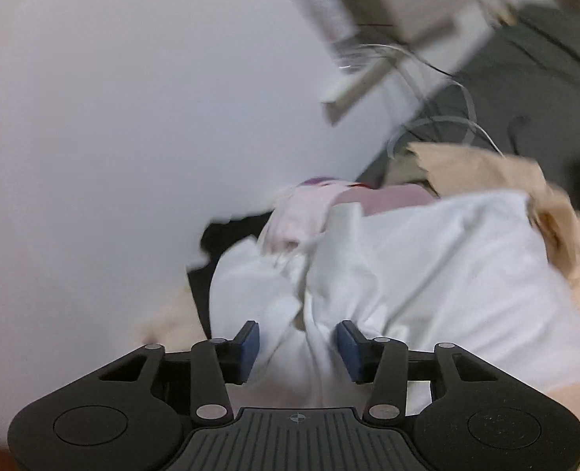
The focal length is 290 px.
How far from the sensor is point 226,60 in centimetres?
28.3

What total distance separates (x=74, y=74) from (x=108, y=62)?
3.8 centimetres

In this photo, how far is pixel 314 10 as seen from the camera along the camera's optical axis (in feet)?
0.97

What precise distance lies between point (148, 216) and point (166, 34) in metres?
0.21

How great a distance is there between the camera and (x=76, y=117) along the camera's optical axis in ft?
0.74

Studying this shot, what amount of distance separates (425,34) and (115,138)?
1.672 feet

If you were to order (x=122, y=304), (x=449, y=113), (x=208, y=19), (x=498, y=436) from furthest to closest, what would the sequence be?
(x=449, y=113), (x=122, y=304), (x=208, y=19), (x=498, y=436)

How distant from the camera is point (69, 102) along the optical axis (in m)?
0.21

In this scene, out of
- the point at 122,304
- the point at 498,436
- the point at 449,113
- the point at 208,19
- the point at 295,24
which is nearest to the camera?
the point at 498,436

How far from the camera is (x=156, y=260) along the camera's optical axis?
0.36 m

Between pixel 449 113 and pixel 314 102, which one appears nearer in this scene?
pixel 314 102

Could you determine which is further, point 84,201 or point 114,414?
point 84,201

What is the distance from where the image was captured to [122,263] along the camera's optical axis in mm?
330

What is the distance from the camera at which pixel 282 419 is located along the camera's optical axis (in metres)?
0.06

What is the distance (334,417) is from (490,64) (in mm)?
707

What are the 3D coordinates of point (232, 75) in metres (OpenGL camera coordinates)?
(-0.066, 0.181, -0.296)

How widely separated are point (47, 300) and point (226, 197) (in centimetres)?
28.3

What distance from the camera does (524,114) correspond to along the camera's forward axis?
35.7 centimetres

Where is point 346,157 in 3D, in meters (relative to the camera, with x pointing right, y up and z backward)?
(0.088, 0.123, -0.447)

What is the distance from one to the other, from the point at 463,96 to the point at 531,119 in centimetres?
14.5

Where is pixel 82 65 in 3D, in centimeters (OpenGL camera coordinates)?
(-20.5, 17.4, -20.3)

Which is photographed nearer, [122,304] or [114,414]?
[114,414]

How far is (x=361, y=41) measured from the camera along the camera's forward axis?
1.153 ft
